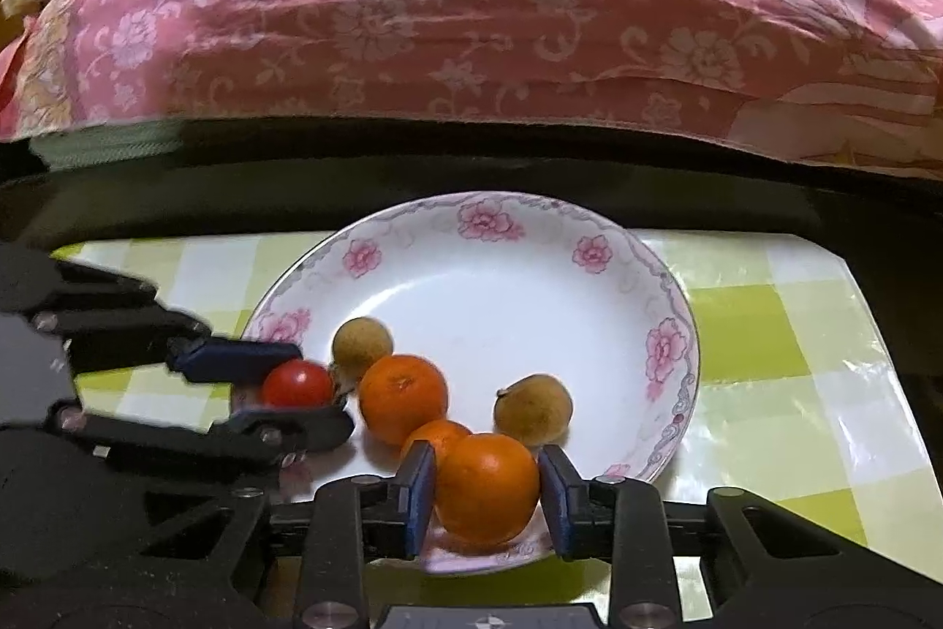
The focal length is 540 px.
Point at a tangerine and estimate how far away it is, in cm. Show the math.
Pixel: (402, 392)
Endpoints: (364, 420), (438, 369)
Size in the image = √((438 - 364)² + (420 - 369)²) = 90 px
Real size ≈ 3.3 cm
Distance from the camera = focal length × real size / size in the image = 540 × 3.3 / 90 = 19.8 cm
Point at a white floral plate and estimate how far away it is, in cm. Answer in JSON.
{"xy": [495, 287], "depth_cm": 25.2}
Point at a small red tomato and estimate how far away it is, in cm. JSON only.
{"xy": [300, 382], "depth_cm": 18.6}
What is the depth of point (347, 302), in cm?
24.8
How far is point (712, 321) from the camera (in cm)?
23.7
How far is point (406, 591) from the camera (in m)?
0.168
